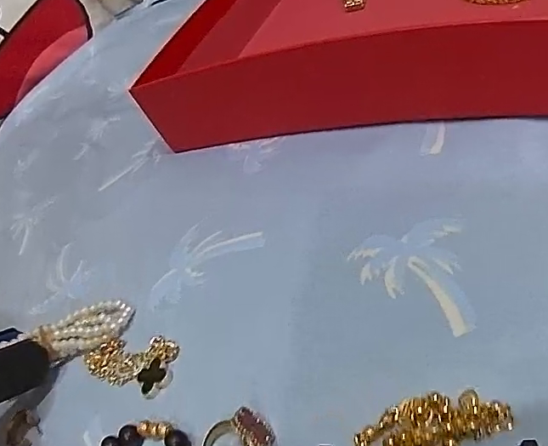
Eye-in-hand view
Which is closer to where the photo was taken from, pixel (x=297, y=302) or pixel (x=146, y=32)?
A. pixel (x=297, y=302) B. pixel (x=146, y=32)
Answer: A
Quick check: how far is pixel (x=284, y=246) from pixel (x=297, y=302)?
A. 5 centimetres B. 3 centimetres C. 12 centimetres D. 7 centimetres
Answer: B
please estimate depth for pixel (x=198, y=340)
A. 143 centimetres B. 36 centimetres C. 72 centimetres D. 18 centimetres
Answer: D
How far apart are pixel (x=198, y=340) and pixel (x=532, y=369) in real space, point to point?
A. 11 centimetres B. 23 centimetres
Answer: A
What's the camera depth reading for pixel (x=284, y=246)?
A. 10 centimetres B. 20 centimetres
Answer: B
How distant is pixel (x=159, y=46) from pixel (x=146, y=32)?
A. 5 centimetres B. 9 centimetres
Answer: A
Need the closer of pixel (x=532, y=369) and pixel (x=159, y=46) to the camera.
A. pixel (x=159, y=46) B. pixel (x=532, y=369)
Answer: B
